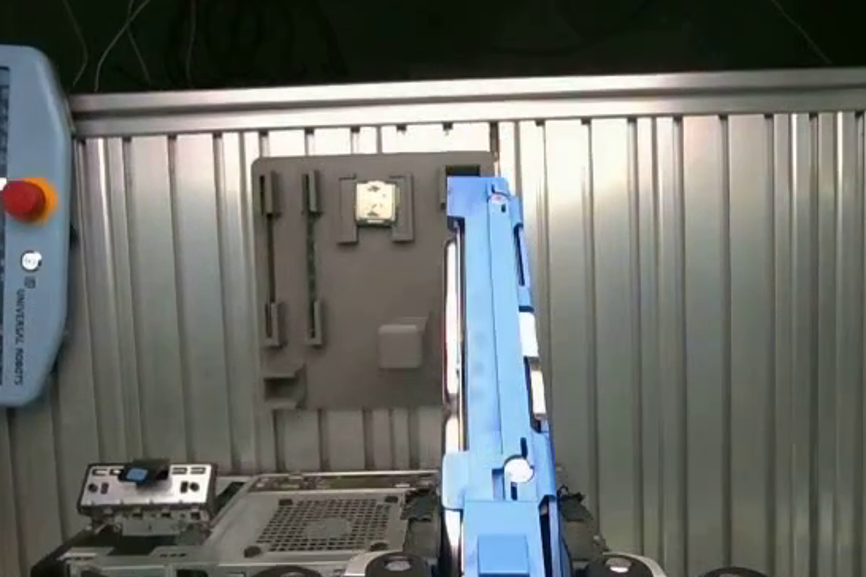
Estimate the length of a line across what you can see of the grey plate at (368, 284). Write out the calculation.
Real span ≈ 22.1 cm
Opposite edges: (371, 153), (379, 408)
Span in the image = sqrt((379 - 371)^2 + (408 - 153)^2) = 255 px
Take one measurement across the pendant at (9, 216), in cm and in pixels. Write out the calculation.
Real span ≈ 29.4 cm
Opposite edges: (9, 46), (9, 406)
Span in the image = 406 - 46 = 360 px
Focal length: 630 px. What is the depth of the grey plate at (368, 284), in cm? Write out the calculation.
Depth = focal length * real span / span in the image = 630 * 22.1 / 255 = 54.6 cm
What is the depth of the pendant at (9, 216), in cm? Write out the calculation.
Depth = focal length * real span / span in the image = 630 * 29.4 / 360 = 51.5 cm
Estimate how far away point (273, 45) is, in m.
1.35
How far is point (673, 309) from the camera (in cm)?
55.0
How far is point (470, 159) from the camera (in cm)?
53.6
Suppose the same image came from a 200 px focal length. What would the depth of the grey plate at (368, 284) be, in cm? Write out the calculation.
Depth = focal length * real span / span in the image = 200 * 22.1 / 255 = 17.3 cm
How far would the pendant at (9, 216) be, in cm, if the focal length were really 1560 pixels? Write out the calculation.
Depth = focal length * real span / span in the image = 1560 * 29.4 / 360 = 127.4 cm
